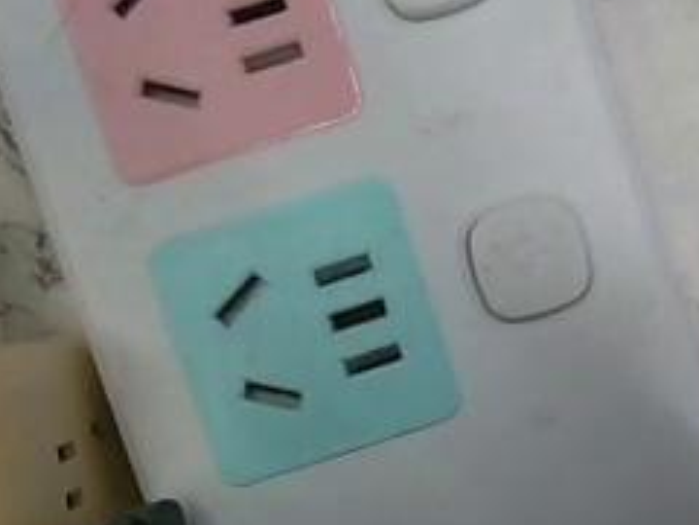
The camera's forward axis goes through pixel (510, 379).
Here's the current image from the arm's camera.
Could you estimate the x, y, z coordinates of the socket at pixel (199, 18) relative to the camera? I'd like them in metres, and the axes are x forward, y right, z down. (0.148, -0.041, -0.047)
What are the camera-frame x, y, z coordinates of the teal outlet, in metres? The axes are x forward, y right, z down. (0.152, -0.028, -0.010)
